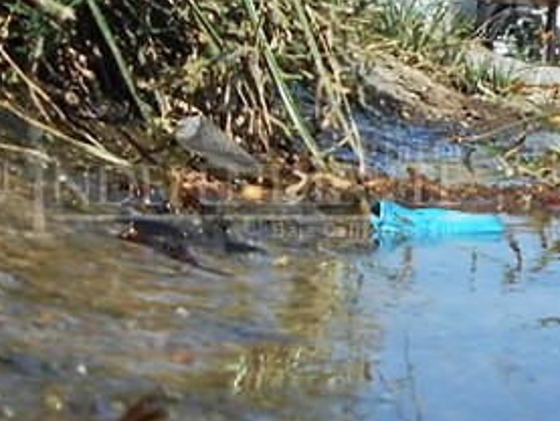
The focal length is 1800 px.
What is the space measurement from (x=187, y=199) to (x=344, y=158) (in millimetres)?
1780

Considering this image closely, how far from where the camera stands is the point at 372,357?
2.91 metres

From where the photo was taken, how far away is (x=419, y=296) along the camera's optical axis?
3.61 metres

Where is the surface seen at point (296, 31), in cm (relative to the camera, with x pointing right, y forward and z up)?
(4, 490, 49)

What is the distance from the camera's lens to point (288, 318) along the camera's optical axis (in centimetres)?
310

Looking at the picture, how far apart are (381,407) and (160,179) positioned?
153 cm

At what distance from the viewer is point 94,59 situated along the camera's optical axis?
14.6 ft

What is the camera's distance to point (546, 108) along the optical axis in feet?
27.4

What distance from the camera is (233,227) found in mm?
3911

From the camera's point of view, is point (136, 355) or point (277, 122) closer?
point (136, 355)

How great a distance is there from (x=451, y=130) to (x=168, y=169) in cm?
358

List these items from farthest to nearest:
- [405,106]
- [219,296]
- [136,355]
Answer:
[405,106] → [219,296] → [136,355]

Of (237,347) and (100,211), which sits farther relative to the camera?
(100,211)

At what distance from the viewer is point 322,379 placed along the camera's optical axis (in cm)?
267

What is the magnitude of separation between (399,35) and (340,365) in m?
6.51

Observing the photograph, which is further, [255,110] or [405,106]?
[405,106]

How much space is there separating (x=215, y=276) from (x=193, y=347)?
24.9 inches

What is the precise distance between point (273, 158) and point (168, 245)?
134 cm

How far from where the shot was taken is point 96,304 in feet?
9.18

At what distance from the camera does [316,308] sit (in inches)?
128

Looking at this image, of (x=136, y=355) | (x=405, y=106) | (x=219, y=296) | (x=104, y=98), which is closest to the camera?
(x=136, y=355)

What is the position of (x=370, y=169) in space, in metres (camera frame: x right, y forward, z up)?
(0.28, 5.48, 0.13)

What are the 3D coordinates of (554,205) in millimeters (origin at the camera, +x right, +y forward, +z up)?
(829, 5465, 16)
